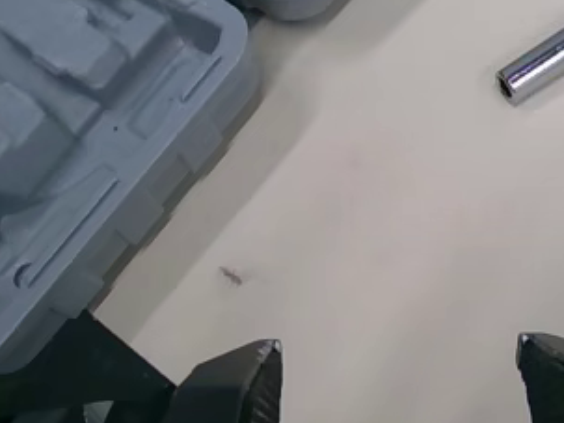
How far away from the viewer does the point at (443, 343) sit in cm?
Around 18.4 cm.
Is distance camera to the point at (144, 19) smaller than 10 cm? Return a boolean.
false
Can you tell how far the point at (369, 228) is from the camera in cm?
Maybe 20.4 cm.
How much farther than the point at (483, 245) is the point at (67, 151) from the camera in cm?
Close to 3.4 cm.
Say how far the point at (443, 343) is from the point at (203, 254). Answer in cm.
Roughly 7.4 cm in a straight line.
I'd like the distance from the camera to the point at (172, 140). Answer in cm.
Estimated at 20.5 cm.
